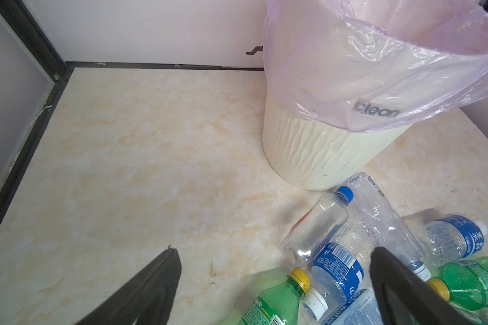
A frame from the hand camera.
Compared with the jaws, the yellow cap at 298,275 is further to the right in the image.
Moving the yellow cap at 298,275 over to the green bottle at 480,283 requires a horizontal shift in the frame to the right.
